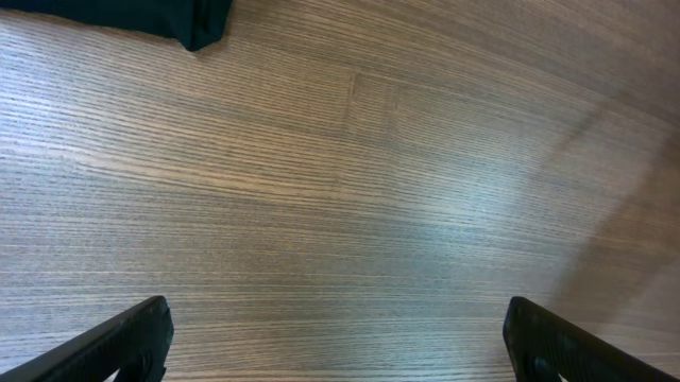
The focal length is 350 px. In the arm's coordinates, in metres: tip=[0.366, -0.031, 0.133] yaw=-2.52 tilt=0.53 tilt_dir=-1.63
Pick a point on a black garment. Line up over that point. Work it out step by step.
Black garment: at (187, 20)
Where the gripper would land: (264, 230)
Offset right in the picture ≈ -0.044 m
Offset up in the picture ≈ 0.120 m
Picture right, in the arm's axes = (cos(yaw), sin(yaw)) = (cos(-2.52), sin(-2.52)) = (-0.813, -0.582)
Picture up, in the arm's axes = (-sin(yaw), cos(yaw)) = (0.582, -0.813)
Move = offset right · picture right + offset up · picture up = -0.044 · (-0.813, -0.582) + 0.120 · (0.582, -0.813) = (0.106, -0.072) m
New position = tip + move = (0.366, -0.031) + (0.106, -0.072) = (0.472, -0.103) m
Length of the move = √(0.106² + (-0.072)²) = 0.128 m
Lined up before moving (within 0.02 m)? 0.128 ≥ 0.02, so no
